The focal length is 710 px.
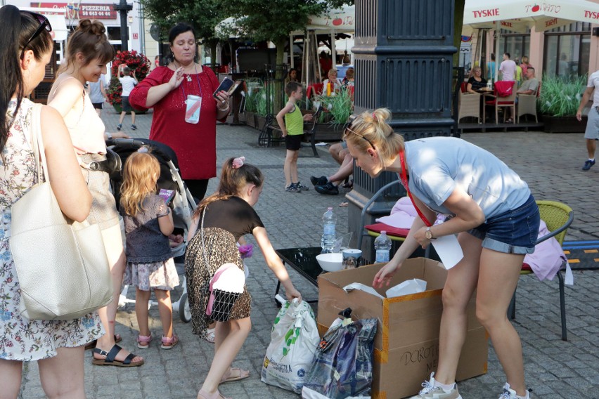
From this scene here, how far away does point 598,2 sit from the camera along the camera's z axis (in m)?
20.2

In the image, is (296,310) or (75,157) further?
(296,310)

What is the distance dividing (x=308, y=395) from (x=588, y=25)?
21.5m

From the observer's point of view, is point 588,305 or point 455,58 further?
point 455,58

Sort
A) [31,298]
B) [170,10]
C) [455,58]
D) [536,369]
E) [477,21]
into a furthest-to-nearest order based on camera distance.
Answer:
[170,10] → [477,21] → [455,58] → [536,369] → [31,298]

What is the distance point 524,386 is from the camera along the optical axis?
3.55m

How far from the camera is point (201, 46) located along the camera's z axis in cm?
3262

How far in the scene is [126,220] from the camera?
4.43 meters

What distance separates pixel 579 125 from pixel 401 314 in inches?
574

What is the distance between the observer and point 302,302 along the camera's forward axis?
388 centimetres

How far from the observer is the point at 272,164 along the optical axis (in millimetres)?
12617

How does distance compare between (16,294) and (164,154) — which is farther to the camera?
(164,154)

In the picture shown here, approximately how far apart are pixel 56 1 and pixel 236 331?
153 feet

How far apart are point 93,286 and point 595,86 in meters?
10.5

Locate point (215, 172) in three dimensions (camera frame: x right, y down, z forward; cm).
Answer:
(-65, -21, 552)

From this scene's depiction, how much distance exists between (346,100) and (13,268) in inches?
495

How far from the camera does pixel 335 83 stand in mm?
16984

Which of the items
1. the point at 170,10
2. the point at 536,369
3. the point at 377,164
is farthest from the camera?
the point at 170,10

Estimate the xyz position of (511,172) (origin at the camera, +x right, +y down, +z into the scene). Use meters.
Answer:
(1.03, -0.13, 3.48)

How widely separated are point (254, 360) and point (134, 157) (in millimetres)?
1438

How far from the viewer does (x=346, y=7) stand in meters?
18.5

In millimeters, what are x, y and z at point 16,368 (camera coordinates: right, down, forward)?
(-998, 596, 2512)

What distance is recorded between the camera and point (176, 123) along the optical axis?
5.26 m
